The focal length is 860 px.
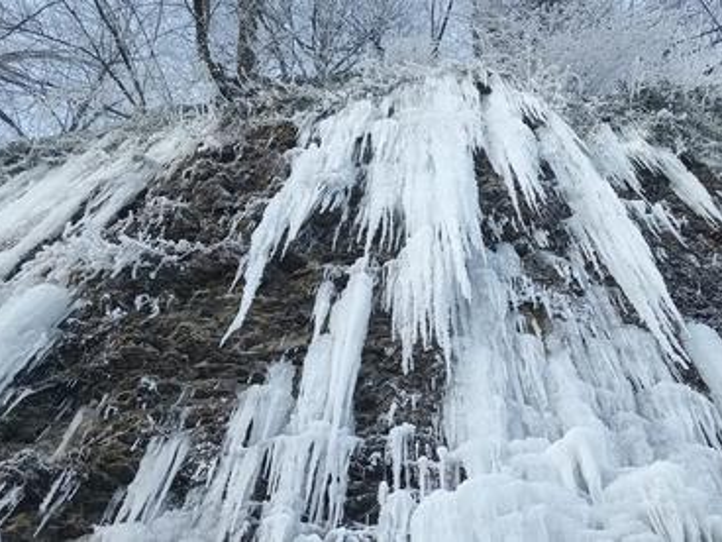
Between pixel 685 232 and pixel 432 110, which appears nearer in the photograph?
pixel 685 232

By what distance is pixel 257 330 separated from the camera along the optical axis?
119 inches

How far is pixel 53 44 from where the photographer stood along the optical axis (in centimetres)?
929

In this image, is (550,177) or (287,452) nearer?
(287,452)

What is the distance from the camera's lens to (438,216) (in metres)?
3.41

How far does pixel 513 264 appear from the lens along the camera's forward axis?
3.25 meters

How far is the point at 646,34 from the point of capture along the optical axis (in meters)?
5.50

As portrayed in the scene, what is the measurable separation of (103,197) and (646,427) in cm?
276

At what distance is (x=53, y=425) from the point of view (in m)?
2.65

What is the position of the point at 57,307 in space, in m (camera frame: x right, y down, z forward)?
(-1.06, 0.13, 3.12)

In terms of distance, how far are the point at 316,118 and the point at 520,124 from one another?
1094 mm

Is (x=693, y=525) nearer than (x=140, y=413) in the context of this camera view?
Yes

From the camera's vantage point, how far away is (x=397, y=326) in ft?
9.63

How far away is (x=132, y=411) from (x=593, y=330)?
59.3 inches

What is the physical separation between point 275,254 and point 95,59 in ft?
21.7

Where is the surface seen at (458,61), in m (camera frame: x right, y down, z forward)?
(0.62, -1.33, 5.39)

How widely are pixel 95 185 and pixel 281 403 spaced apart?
2.10 m

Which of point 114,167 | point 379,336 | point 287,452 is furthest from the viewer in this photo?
point 114,167

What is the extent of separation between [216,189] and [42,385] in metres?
1.36

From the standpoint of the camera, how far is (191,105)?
5.38m

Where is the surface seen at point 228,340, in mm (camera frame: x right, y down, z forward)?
(-444, 236, 2958)

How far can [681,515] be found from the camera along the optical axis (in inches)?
78.2

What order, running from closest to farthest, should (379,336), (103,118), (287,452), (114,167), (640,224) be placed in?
(287,452) → (379,336) → (640,224) → (114,167) → (103,118)
